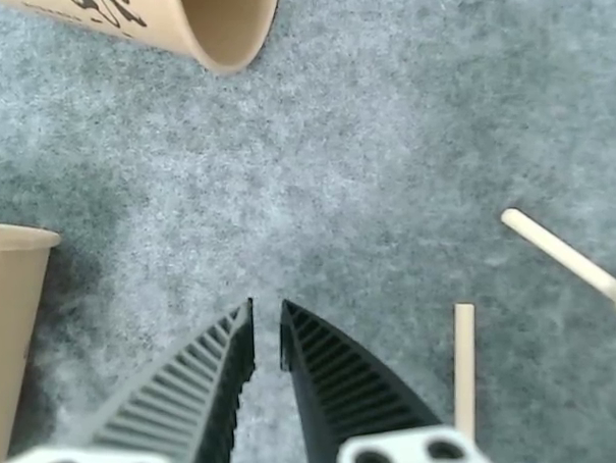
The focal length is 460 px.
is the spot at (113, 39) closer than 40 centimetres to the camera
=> Yes
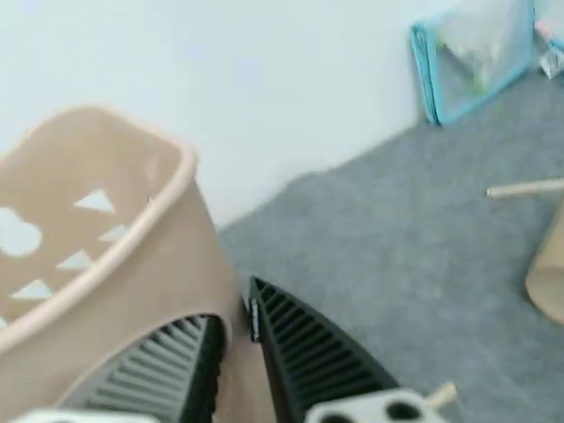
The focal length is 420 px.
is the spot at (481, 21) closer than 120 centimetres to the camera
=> Yes
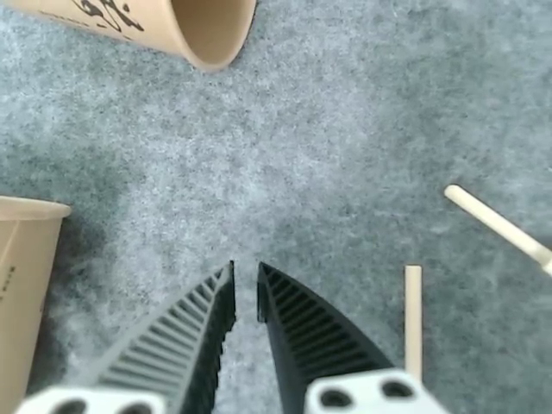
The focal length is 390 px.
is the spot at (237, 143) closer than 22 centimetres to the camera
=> Yes
